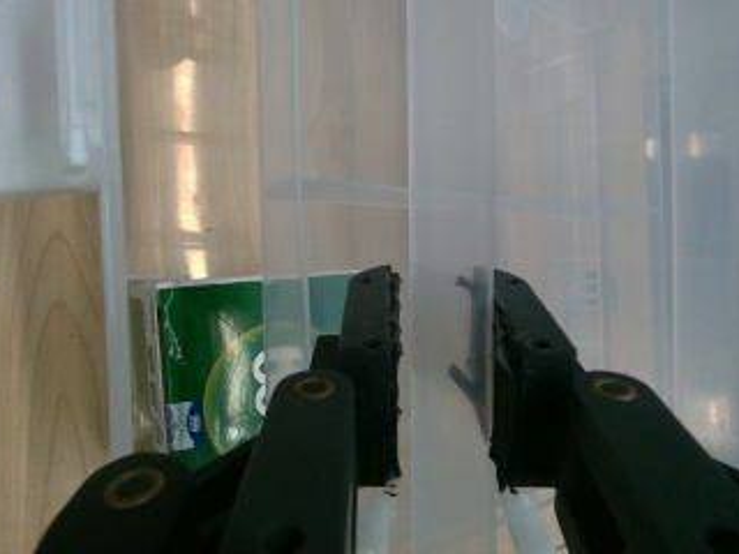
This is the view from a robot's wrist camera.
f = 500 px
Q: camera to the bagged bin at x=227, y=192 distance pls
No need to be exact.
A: not found
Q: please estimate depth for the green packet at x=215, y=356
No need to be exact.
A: 17 cm
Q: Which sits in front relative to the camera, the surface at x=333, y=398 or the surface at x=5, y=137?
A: the surface at x=333, y=398
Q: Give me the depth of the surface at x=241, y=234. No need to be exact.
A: 25 cm
